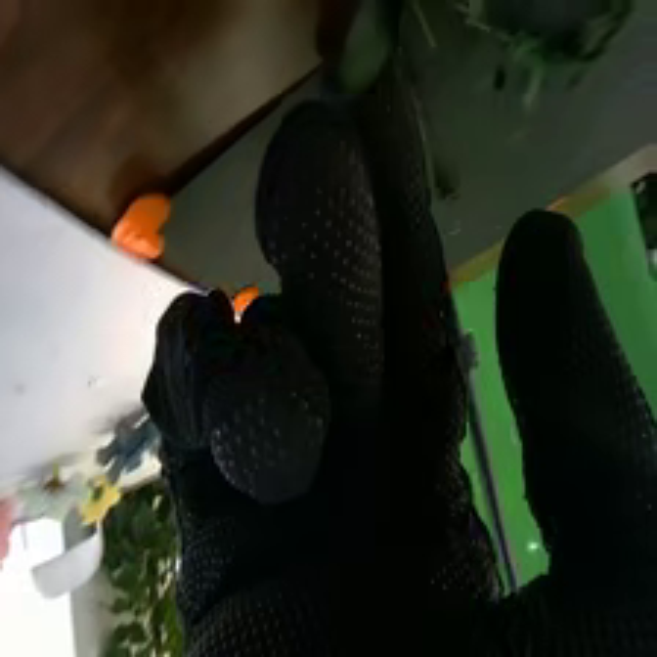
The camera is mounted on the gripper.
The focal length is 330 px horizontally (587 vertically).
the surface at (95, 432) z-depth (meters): 0.24
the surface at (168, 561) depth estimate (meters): 2.71
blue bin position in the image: Not in this picture
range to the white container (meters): 2.36
